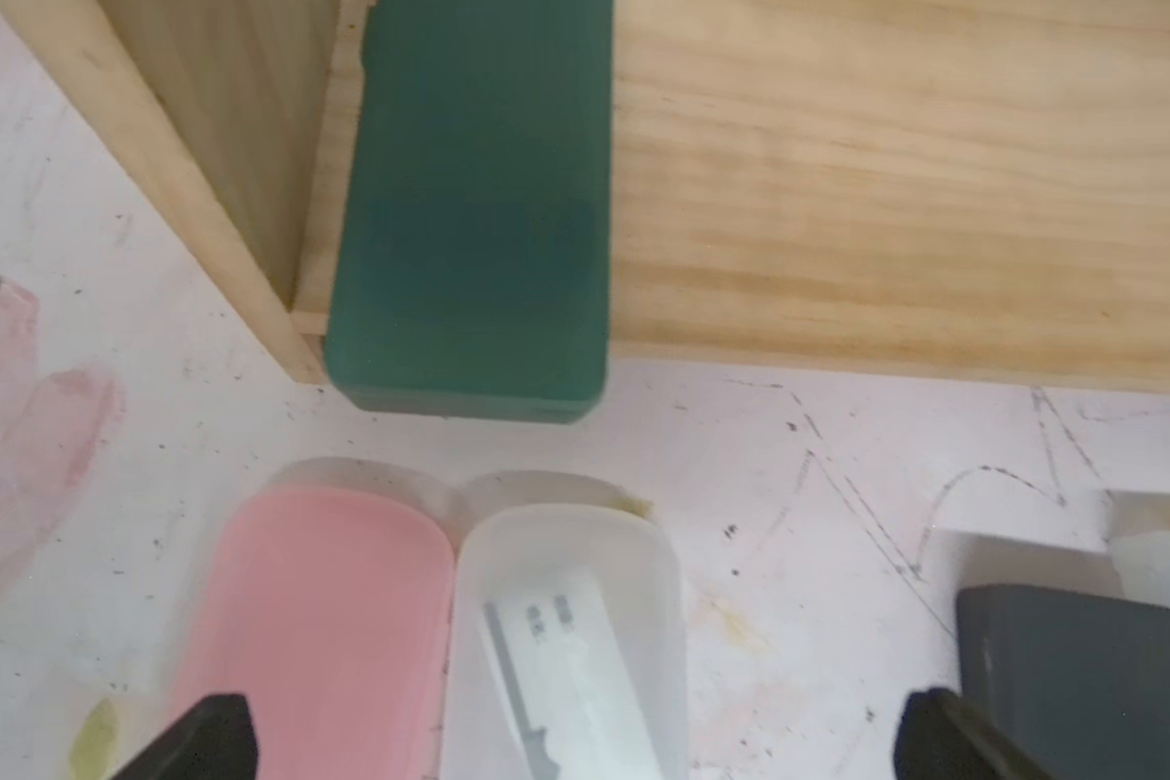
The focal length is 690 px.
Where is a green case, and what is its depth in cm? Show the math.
Location: (470, 300)
Edges: (365, 86), (609, 116)
Size in pixels = √((609 − 365)² + (116 − 86)²) = 246 px
Actual size ≈ 6.6 cm
Depth = focal length × actual size / size in pixels = 690 × 6.6 / 246 = 18.5 cm
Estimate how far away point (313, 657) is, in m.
0.205
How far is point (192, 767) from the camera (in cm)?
8.2
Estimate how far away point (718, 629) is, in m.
0.240
